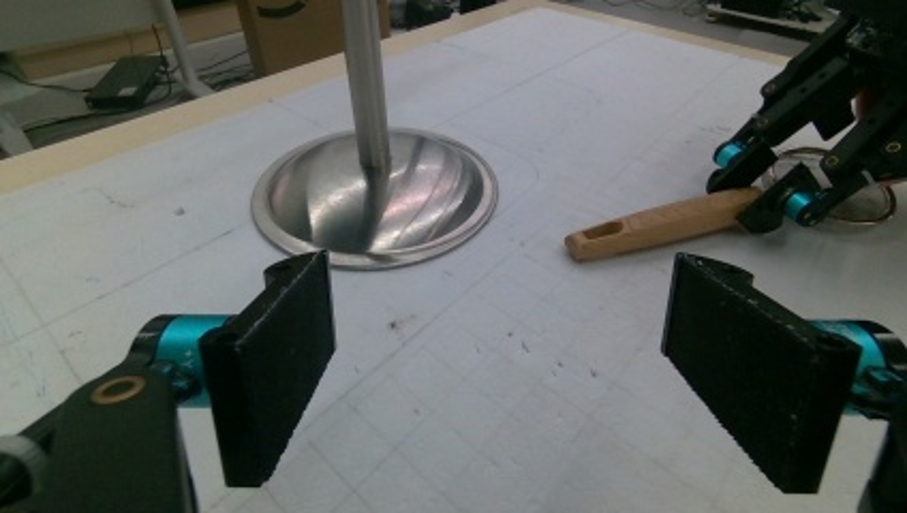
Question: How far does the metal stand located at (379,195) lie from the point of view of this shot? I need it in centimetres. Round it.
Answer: 28 cm or so.

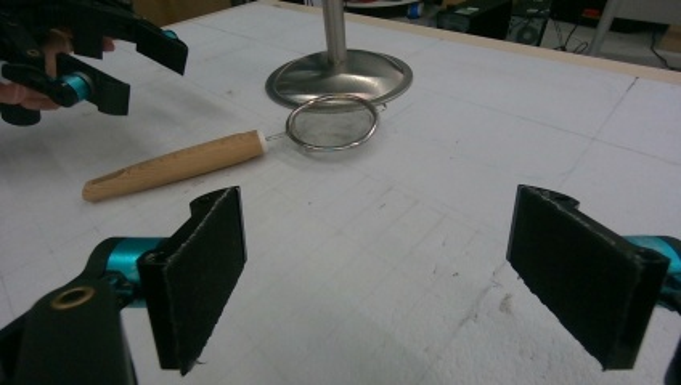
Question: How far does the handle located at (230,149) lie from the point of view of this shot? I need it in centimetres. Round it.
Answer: 24 cm or so.

